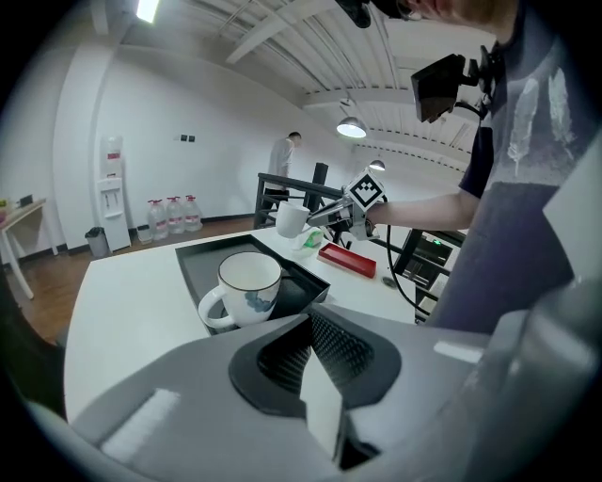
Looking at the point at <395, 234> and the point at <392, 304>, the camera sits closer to the point at <392, 304>.
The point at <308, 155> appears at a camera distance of 11.3 ft.
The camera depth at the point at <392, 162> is 13.5 ft.
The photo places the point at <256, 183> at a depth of 9.2 ft.
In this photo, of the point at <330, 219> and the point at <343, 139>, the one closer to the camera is the point at <330, 219>.
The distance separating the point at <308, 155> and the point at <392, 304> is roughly 12.9 ft.
